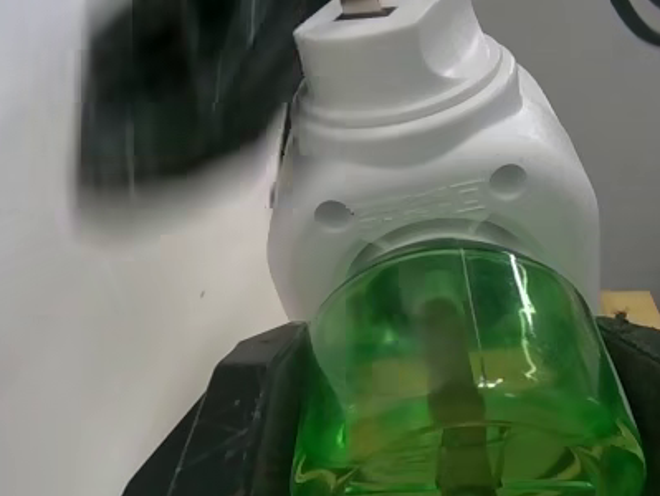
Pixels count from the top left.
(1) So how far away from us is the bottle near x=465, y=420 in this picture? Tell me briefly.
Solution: Maybe 7.0 centimetres.
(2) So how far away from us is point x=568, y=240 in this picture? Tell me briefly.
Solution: 9.0 centimetres or so.
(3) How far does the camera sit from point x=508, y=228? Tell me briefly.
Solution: Approximately 8.8 centimetres.
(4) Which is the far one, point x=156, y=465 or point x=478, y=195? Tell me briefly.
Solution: Point x=478, y=195, by depth.
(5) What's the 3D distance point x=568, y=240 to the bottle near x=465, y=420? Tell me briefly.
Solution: Close to 3.4 centimetres.
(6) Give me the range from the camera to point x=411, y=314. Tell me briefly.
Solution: The depth is 8.1 centimetres.
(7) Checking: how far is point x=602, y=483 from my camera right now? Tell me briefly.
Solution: It's 7.1 centimetres away.
